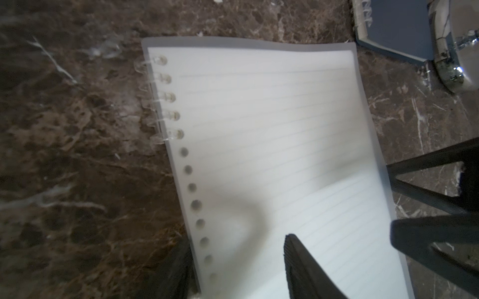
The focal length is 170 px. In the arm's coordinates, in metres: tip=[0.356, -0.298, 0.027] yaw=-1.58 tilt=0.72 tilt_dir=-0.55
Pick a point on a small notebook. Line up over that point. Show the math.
Small notebook: pixel (268, 135)
Spot straight below the gripper: (231, 237)
Offset right in the image ≈ 0.025 m
Offset up in the image ≈ 0.061 m
Image right, in the arm's axes = (cos(yaw), sin(yaw)) = (cos(-1.58), sin(-1.58)) = (-0.009, -1.000)
Image up, in the arm's axes = (-sin(yaw), cos(yaw)) = (1.000, -0.009)
Move = offset right × image right + offset up × image up = 0.025 × (-0.009, -1.000) + 0.061 × (1.000, -0.009) = (0.061, -0.026) m
Goal = tip + move = (0.356, -0.298) + (0.061, -0.026) = (0.417, -0.324) m
Distance to move = √(0.061² + (-0.026)²) = 0.066 m
Lined up before the move (within 0.02 m)? 0.066 ≥ 0.02, so no
